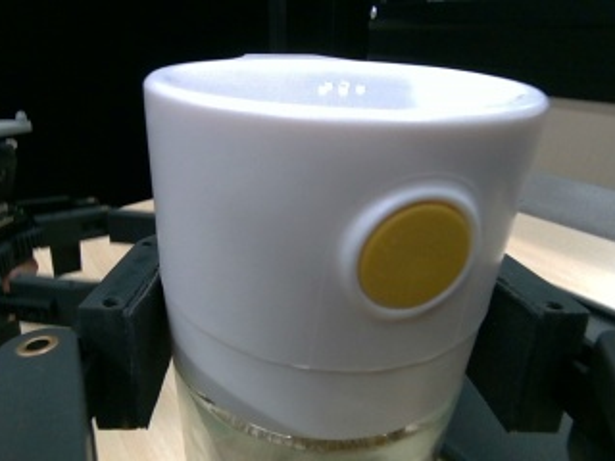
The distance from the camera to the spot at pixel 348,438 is 6.8 centimetres.
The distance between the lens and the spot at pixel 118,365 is 6.8 centimetres.
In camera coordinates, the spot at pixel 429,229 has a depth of 5.4 centimetres.
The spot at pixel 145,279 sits 7.6 centimetres from the camera.
